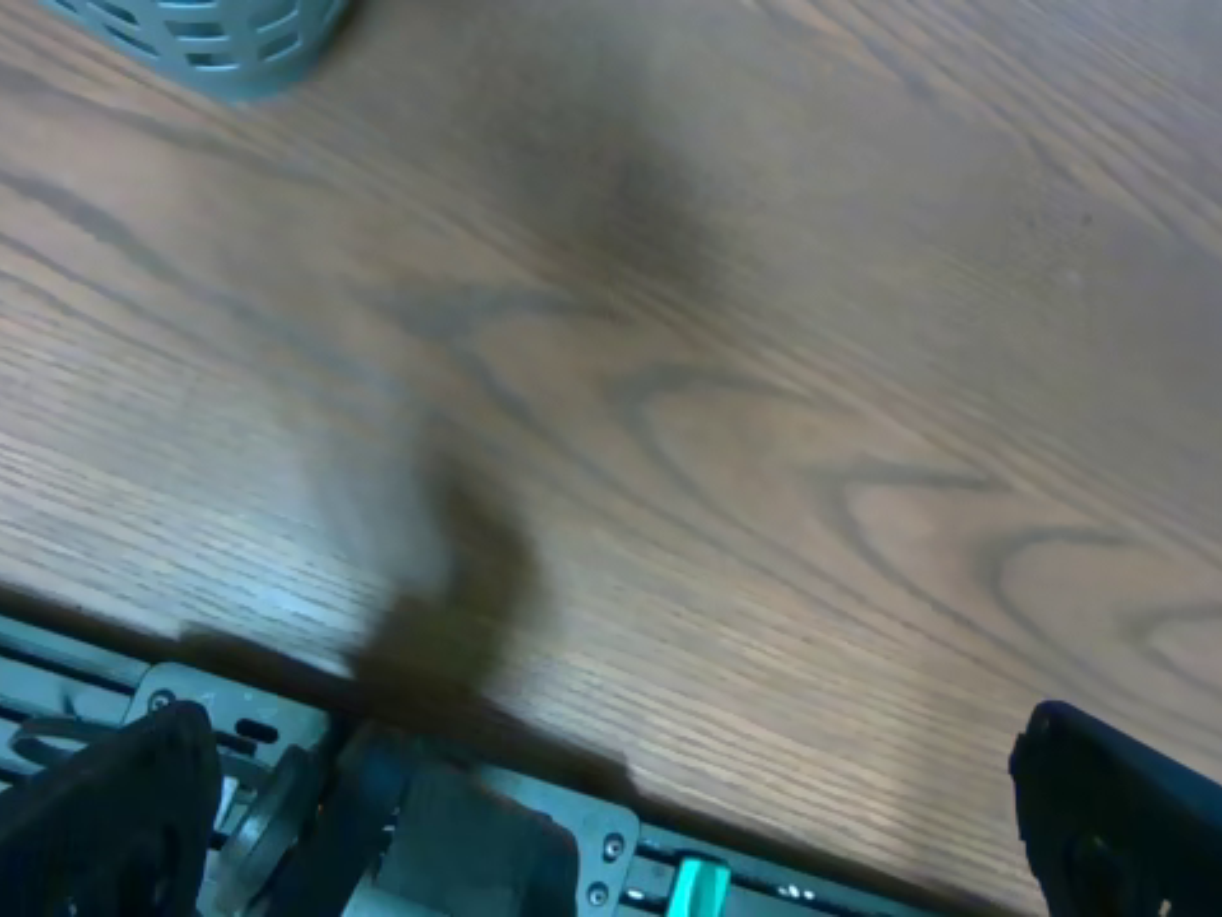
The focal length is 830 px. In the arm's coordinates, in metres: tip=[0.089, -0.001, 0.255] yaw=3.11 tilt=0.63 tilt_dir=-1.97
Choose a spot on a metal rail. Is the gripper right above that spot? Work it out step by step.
Metal rail: pixel (19, 689)
Where the gripper would land: (447, 613)
Error right in the picture ≈ -0.152 m
Error up in the picture ≈ -0.027 m
Picture right, in the arm's axes = (cos(yaw), sin(yaw)) = (cos(3.11), sin(3.11)) = (-1.000, 0.032)
Picture up, in the arm's axes = (-sin(yaw), cos(yaw)) = (-0.032, -1.000)
Move = error right × picture right + error up × picture up = -0.152 × (-1.000, 0.032) + (-0.027) × (-0.032, -1.000) = (0.153, 0.022) m
Goal = tip + move = (0.089, -0.001) + (0.153, 0.022) = (0.242, 0.021) m
Length of the move = √(0.153² + 0.022²) = 0.155 m
Lined up (within 0.02 m)? 0.155 ≥ 0.02, so no
